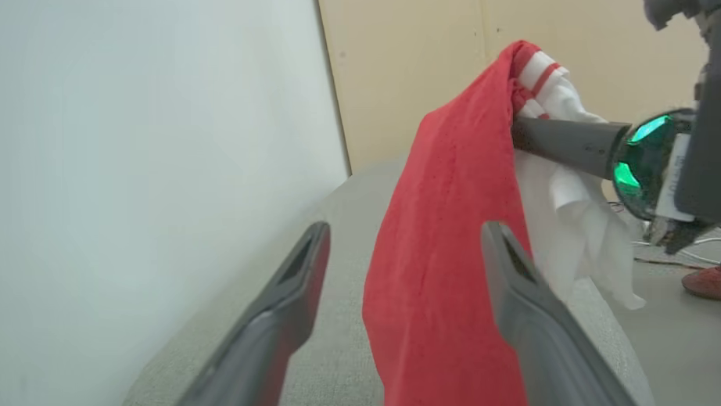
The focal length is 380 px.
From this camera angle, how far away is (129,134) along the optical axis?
1.910 feet

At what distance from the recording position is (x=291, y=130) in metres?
1.010

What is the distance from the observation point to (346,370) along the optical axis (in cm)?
39.3

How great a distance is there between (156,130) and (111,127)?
0.080 metres

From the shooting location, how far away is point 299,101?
3.456 feet

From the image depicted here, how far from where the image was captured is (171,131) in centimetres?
65.3

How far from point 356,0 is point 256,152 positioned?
504 mm

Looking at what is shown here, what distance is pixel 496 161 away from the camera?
16.8cm

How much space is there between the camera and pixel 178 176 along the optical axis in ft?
2.174

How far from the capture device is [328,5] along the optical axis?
3.448 feet

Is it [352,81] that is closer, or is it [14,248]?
[14,248]

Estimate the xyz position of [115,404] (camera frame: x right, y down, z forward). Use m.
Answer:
(-0.326, 0.269, 0.509)

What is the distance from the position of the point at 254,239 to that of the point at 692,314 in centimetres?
106.3

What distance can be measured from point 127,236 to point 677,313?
3.870 ft

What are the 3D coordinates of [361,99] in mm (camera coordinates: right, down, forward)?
(7, -290, 1092)

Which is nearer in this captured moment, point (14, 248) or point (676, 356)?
point (14, 248)

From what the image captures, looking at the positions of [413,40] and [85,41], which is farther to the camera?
[413,40]

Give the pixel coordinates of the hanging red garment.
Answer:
(446,238)

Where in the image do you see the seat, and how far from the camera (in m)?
(321,362), 0.408 m
